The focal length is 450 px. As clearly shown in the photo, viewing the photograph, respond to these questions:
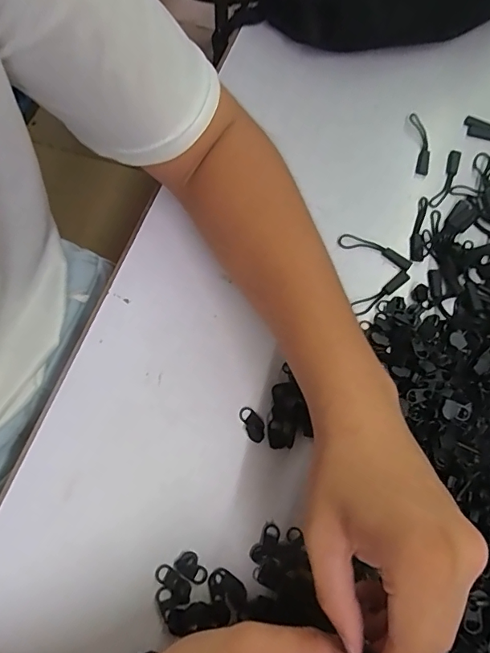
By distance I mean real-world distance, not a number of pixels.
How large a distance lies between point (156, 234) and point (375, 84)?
0.258 meters

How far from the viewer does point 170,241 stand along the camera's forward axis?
35.4cm

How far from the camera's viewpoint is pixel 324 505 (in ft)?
0.689

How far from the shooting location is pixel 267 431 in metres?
0.313

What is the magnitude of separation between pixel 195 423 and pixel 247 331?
0.077 meters

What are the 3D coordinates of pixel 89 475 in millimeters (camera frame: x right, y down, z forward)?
(-104, 99, 301)

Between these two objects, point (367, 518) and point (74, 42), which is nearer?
point (367, 518)

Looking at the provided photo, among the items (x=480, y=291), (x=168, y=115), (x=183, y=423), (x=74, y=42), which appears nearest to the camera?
(x=74, y=42)

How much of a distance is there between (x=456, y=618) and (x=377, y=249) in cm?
26.1

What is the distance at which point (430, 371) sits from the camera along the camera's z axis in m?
0.320

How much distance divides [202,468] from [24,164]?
224 millimetres

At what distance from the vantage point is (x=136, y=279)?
346mm

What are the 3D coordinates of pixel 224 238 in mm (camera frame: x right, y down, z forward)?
(-13, -58, 296)

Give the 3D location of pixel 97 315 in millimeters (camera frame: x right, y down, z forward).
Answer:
(-110, -8, 338)

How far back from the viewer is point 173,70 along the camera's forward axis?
25.2 cm

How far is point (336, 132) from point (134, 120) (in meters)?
0.233

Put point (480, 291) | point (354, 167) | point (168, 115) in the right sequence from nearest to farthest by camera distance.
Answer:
1. point (168, 115)
2. point (480, 291)
3. point (354, 167)

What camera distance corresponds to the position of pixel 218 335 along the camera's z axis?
13.33 inches

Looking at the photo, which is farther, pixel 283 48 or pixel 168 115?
pixel 283 48

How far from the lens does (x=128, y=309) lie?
342mm

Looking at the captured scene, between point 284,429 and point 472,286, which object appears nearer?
point 284,429

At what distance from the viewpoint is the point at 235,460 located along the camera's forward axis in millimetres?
310

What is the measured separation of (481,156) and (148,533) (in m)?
0.409
